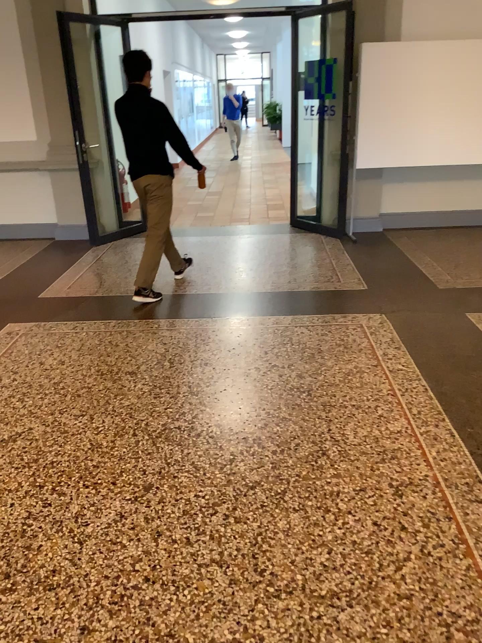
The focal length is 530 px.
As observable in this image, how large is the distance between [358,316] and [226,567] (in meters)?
2.36

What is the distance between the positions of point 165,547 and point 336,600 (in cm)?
61

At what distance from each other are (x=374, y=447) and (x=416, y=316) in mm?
1651

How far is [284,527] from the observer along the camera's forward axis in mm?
1967

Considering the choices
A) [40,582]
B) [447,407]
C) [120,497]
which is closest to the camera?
[40,582]

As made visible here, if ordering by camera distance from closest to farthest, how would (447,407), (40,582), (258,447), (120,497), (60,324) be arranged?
(40,582), (120,497), (258,447), (447,407), (60,324)

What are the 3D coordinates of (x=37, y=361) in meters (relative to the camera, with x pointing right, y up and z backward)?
(-1.26, -0.29, -3.33)

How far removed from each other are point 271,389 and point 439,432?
884mm

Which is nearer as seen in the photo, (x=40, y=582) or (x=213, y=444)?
(x=40, y=582)

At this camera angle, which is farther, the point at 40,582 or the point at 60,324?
the point at 60,324

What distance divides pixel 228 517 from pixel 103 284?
3113mm

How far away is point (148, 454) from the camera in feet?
7.90

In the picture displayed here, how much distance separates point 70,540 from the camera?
1.95 meters

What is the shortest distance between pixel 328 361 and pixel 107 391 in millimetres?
1292

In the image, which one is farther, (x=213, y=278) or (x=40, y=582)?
(x=213, y=278)

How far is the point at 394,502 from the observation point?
2070 mm

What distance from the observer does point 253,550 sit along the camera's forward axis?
1872 millimetres

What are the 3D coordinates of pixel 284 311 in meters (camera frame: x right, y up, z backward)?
(0.32, 0.02, -3.95)

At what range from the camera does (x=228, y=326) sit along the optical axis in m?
3.73

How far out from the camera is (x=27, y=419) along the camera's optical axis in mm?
2715

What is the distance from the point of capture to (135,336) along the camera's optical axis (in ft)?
11.9

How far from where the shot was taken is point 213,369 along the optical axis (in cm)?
315

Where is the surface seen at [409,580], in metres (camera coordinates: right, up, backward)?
(0.55, -0.87, -1.74)
